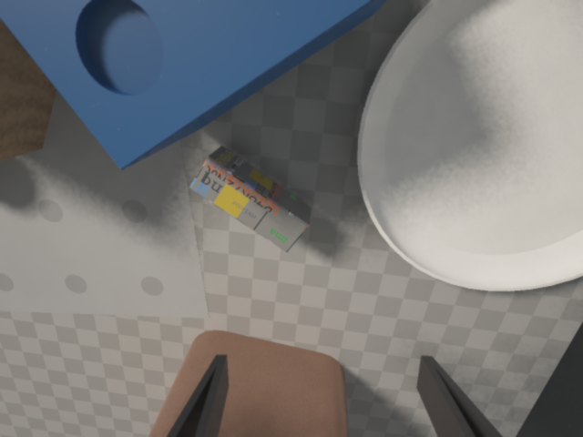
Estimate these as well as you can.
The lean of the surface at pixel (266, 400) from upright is 0 degrees.
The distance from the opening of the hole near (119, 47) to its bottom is 0.4 centimetres.
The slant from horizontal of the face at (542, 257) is 27 degrees.
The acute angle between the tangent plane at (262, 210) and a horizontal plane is 0 degrees.
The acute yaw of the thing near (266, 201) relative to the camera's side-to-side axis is 35 degrees.
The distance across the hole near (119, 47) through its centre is 2.3 centimetres.
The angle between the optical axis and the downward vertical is 25 degrees.
